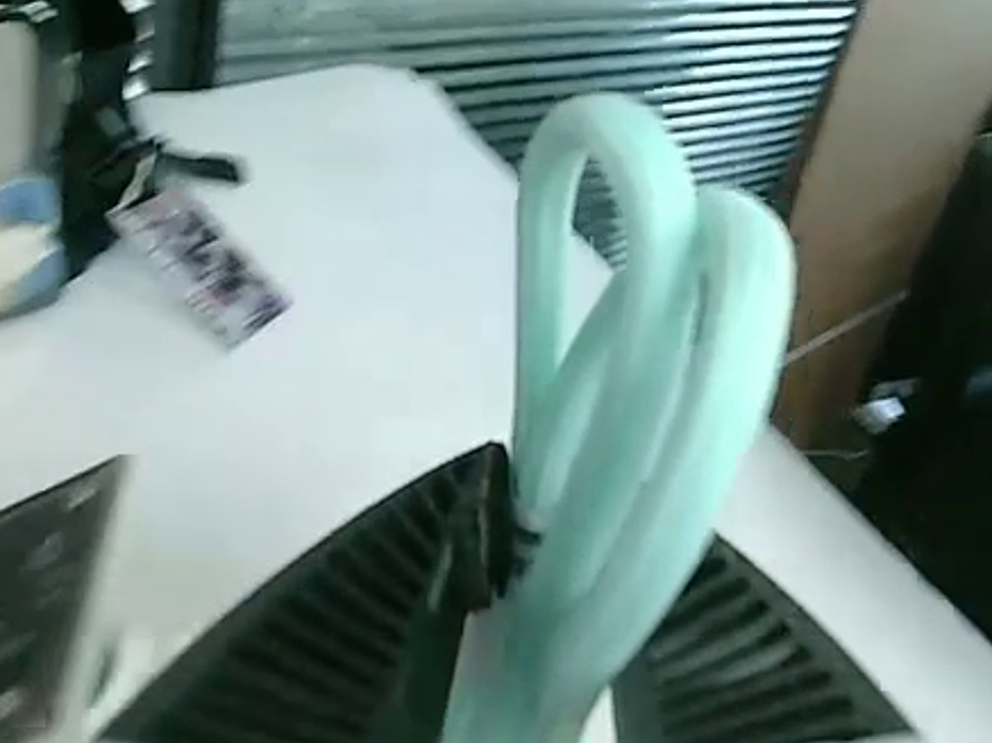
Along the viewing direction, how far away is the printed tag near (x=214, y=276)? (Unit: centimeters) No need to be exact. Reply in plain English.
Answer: The printed tag near (x=214, y=276) has a depth from the camera of 58 cm.
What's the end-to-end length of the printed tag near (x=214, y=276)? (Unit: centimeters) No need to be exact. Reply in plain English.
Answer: At its longest, the printed tag near (x=214, y=276) measures roughly 9 cm.
